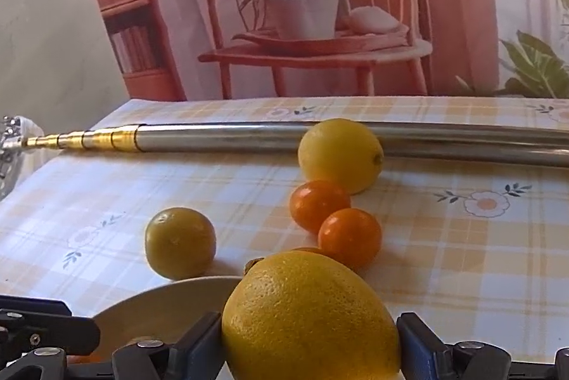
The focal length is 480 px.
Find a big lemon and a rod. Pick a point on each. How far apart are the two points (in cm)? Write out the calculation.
Big lemon: pixel (338, 150), depth ≈ 32.0 cm
Rod: pixel (426, 141), depth ≈ 35.1 cm
Difference across the image ≈ 7.0 cm
Depth difference = 35.1 − 32.0 = 3.1 cm
Straight-line distance = √(difference across the image² + depth difference²) = √(7.0² + 3.1²) = 7.7 cm
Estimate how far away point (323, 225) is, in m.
0.281
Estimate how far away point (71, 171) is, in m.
0.491
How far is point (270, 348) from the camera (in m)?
0.106
